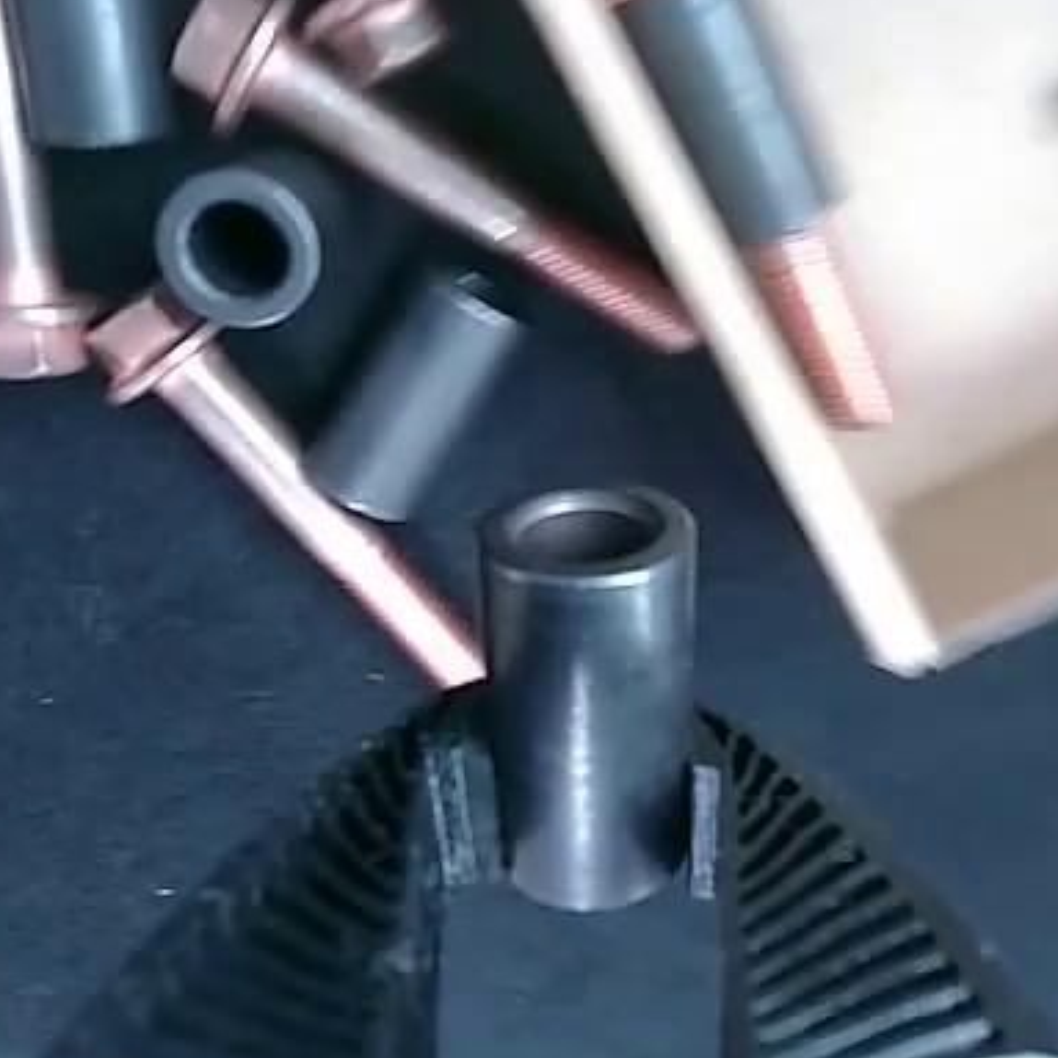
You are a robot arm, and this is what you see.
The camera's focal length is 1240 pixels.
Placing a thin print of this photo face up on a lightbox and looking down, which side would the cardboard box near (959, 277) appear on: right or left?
Right.

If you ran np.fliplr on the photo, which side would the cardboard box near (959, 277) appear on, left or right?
Left.

